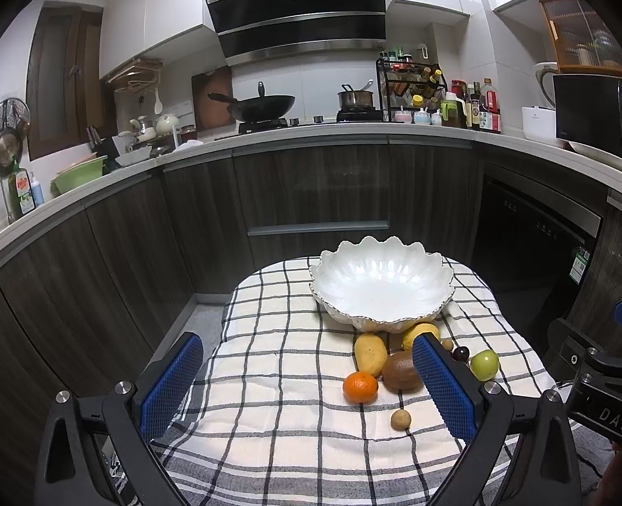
[request] please estimate depth for the tangerine at (360, 387)
(in m) Return JSON.
[reply] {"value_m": 0.290}
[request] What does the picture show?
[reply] A robot's grippers face a table with a checked cloth, a white wavy-edged bowl and assorted fruit-like items, in a kitchen with dark wood-grain cabinets.
[request] What's the depth of the white scalloped bowl at (383, 287) in this frame? (in m) Return JSON.
[reply] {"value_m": 0.526}
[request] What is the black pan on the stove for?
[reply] It is normally used for frying or stir-frying food.
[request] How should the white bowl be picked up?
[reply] Grip it gently but securely by the rim and keep it level, since it may be breakable.
